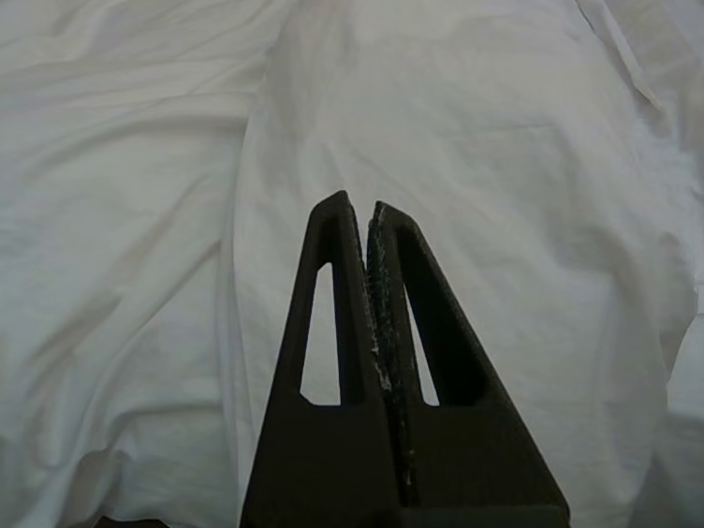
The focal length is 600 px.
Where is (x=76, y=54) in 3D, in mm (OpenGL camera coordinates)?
(-300, 226, -631)

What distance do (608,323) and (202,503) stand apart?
0.956 feet

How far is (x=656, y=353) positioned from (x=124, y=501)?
0.37 metres

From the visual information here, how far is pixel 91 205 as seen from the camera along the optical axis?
42.5 centimetres

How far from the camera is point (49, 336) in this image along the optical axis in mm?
387

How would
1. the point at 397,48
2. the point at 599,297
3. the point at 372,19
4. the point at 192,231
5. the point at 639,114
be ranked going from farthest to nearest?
the point at 639,114 > the point at 372,19 > the point at 397,48 > the point at 192,231 > the point at 599,297

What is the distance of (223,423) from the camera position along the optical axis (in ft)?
1.27

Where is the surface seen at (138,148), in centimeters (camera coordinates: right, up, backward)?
(-16.7, 8.9, -45.7)

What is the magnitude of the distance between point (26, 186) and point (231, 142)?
0.16m

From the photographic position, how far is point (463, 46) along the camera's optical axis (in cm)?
48.2

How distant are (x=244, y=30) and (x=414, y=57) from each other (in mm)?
267

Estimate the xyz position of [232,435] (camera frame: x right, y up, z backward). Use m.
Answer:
(-0.076, -0.107, -0.377)

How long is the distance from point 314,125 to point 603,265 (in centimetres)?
21.3

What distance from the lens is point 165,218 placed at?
44.0 centimetres

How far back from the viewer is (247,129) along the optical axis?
469mm

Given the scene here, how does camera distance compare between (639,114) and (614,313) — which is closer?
(614,313)

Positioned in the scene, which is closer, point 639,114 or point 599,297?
point 599,297

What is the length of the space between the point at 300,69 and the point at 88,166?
181 mm

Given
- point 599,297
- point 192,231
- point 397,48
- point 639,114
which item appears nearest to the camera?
point 599,297

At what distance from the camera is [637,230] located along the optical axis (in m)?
0.38

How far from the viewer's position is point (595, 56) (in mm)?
663

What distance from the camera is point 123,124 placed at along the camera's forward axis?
1.505ft
